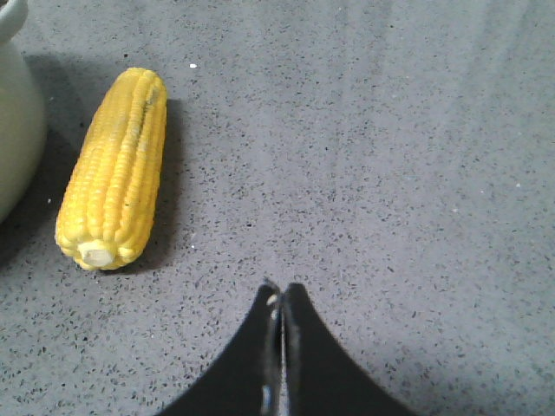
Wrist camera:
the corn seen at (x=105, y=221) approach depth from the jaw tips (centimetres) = 10
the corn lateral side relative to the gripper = left
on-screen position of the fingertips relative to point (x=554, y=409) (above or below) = above
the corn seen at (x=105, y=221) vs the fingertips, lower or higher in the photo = higher
